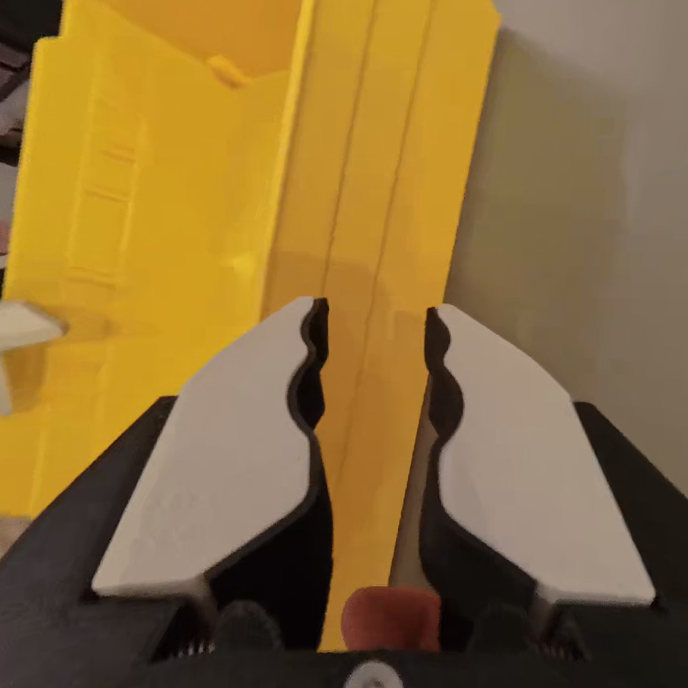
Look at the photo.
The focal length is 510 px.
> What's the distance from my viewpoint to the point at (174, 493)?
7.6 cm
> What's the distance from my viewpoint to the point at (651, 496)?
7.2 cm
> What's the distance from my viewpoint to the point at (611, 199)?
17.0 cm
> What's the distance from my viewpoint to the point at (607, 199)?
17.1 cm
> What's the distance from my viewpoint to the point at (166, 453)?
8.2 cm
